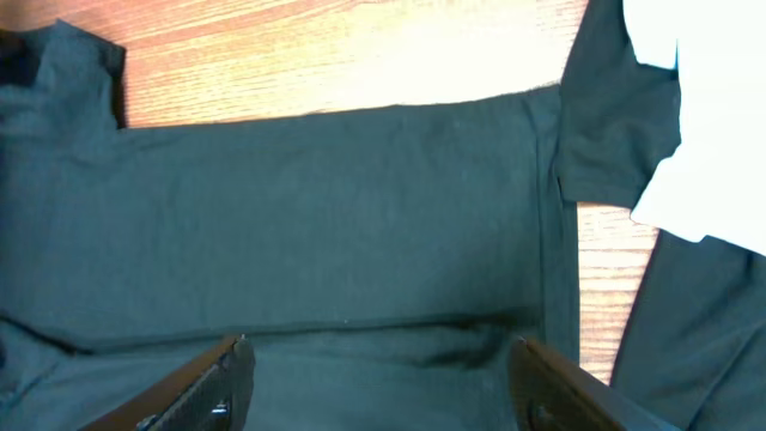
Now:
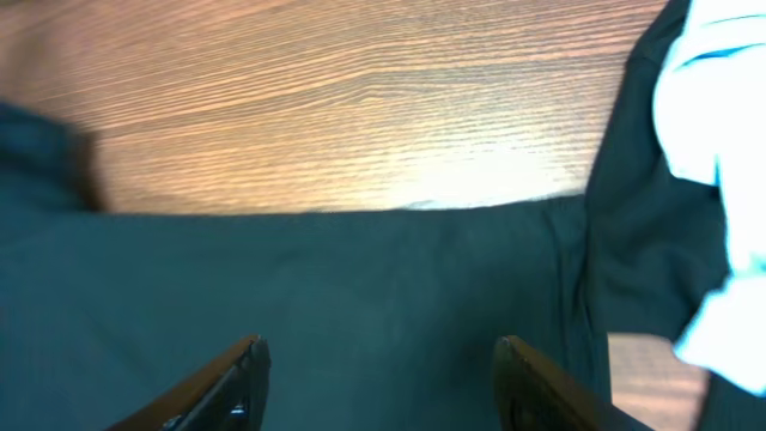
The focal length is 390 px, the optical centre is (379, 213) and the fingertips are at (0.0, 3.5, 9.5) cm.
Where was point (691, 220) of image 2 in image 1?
[651, 98]
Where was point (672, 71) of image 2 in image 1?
out of view
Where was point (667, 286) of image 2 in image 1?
[627, 158]
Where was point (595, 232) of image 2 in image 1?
[567, 116]
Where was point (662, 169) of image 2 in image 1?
[629, 56]
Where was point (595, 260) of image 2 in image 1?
[565, 138]
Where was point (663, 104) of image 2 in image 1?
out of view
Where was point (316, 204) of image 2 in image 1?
[314, 107]
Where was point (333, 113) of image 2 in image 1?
[328, 20]
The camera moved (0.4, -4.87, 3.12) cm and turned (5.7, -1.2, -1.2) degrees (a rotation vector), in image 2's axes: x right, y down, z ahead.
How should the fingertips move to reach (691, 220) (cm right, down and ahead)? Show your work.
In image 1: (651, 98)
Lens distortion: small
Corrected for the turn = (651, 98) rotated by (-5.7, 1.2, 1.2) degrees = (659, 143)
Disparity in y = 143 − 220 = -77 px
Pixels from centre = 143 − 213 = -70 px
Depth = (focal length × move down − pixels from centre × move ahead) / disparity = (390 × (-4.87) − (-70) × 3.12) / (-77) = (-1899.3 − (-218.4)) / (-77) = -1680.9 / (-77) = 21.8 cm
Right of the camera ≈ 17.7 cm
Down from the camera ≈ 0.4 cm
Offset = (right, down, depth) − fingertips = (17.7, 0.4, 21.8) − (0.0, 3.5, 9.5) = (17.7, -3.1, 12.3) cm
Would closing now pinch that exact spot? no
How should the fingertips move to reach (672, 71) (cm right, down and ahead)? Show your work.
In image 1: out of view, so can't triangulate
Estimated depth ≈ 22.6 cm
Right of the camera ≈ 17.2 cm
Down from the camera ≈ -8.4 cm
Offset = (right, down, depth) − fingertips = (17.2, -8.4, 22.6) − (0.0, 3.5, 9.5) = (17.2, -11.9, 13.1) cm
Would closing now pinch that exact spot? no
